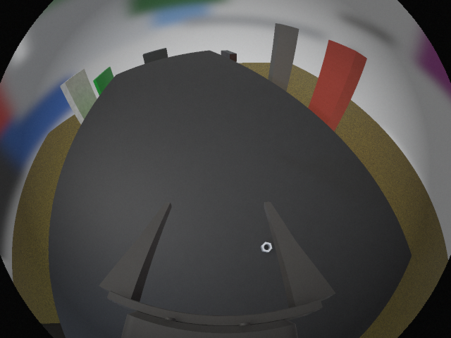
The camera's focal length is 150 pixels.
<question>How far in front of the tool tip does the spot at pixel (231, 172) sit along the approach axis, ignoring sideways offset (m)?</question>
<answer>0.169</answer>
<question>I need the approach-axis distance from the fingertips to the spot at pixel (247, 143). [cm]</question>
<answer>24.5</answer>
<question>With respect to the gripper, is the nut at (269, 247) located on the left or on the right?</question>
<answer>right</answer>
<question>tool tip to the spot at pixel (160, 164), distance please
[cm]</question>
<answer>24.0</answer>
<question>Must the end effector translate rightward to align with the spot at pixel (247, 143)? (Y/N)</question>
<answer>Y</answer>
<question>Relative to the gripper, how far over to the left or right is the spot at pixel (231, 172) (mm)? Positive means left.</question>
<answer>-21</answer>
